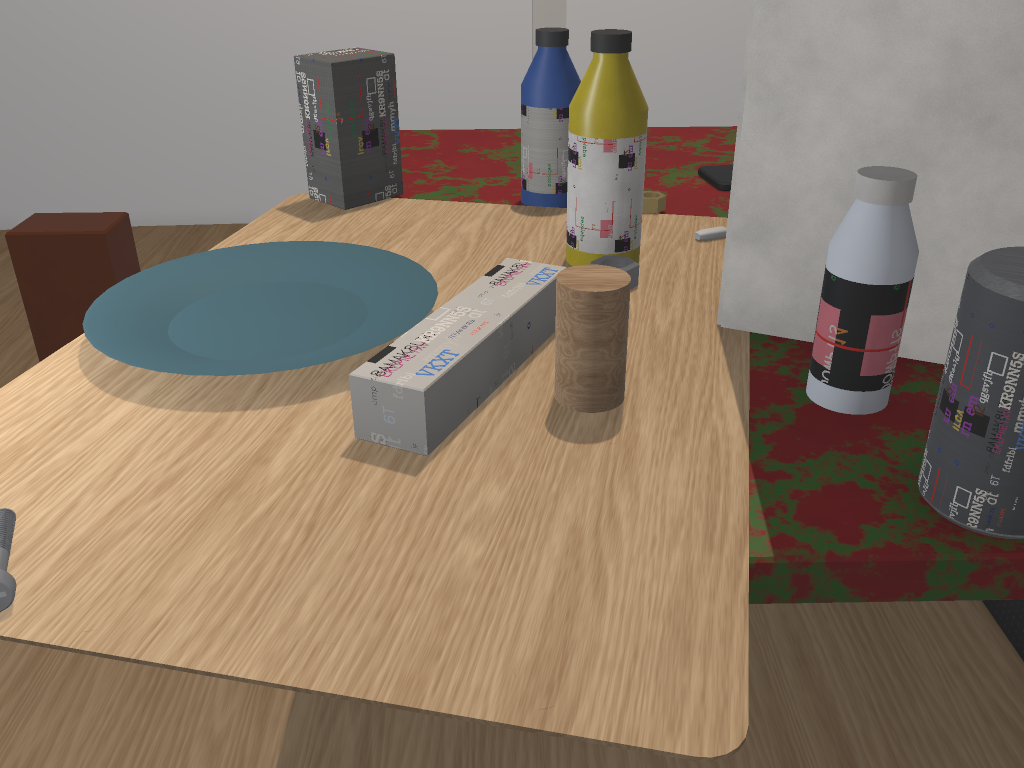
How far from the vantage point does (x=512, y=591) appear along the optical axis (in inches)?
15.65

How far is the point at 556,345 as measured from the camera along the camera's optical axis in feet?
1.744

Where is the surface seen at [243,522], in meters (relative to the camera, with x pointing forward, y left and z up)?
(0.443, 0.128, -0.066)

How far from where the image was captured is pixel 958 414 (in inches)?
16.56

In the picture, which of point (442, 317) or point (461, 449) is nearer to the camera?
point (461, 449)

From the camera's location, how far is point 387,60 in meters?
0.858

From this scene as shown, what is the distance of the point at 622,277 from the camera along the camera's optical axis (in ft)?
1.695

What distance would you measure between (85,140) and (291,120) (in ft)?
2.131

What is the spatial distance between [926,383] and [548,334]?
0.779 feet

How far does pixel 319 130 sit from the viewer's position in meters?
0.865

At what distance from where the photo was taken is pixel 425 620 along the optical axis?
38.2 centimetres

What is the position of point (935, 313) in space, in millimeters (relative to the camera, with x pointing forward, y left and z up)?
(573, -262, 44)

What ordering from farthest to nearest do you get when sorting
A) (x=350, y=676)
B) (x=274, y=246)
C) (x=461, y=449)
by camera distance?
(x=274, y=246)
(x=461, y=449)
(x=350, y=676)

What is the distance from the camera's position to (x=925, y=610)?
139.7cm

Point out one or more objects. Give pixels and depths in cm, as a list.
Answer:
- plate (260, 308): 66.2 cm
- bottle (606, 155): 68.8 cm

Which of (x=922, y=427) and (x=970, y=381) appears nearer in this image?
(x=970, y=381)

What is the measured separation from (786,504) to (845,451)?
6.6 centimetres

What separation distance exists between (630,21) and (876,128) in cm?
250.8
